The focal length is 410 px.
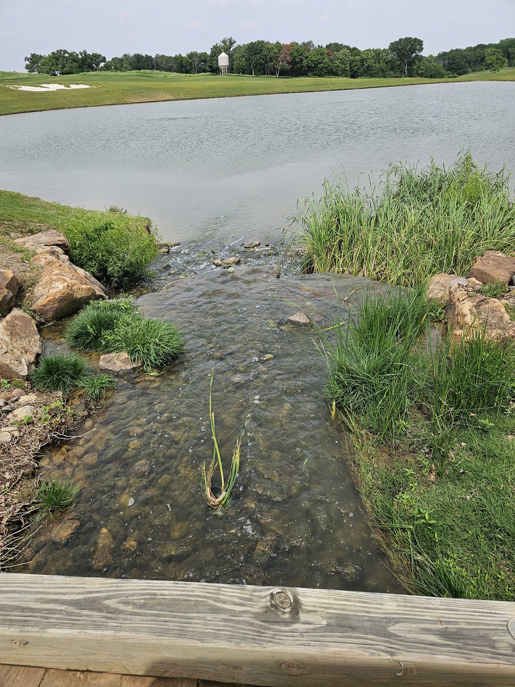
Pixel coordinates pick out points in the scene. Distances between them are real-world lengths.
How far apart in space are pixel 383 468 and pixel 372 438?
40 cm

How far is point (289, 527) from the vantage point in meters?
3.42

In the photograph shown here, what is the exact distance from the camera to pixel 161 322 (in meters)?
6.18

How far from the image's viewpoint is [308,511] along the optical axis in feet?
11.6

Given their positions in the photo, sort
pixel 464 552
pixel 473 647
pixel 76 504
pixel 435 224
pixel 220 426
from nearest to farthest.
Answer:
pixel 473 647, pixel 464 552, pixel 76 504, pixel 220 426, pixel 435 224

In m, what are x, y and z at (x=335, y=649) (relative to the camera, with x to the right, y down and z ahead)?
(0.27, 1.07, 1.45)

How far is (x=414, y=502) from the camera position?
3.36 meters

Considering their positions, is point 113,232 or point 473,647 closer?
point 473,647

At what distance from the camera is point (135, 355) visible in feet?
18.6

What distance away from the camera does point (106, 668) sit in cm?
162

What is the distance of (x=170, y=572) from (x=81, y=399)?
263cm

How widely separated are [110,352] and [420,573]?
4.67 metres

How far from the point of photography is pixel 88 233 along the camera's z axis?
8586 mm

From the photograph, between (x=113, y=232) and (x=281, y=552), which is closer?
(x=281, y=552)

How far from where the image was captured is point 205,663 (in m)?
1.54

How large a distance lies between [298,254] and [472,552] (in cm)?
789

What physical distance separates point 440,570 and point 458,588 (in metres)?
0.15

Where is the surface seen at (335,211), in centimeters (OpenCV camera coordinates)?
(158, -268, 841)

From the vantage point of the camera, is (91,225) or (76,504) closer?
(76,504)

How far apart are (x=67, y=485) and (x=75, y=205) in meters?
12.8

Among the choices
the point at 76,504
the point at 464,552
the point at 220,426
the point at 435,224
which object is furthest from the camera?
the point at 435,224

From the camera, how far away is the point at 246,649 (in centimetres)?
147

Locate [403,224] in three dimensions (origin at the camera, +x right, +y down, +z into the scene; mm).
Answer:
(2828, -2297, 8016)
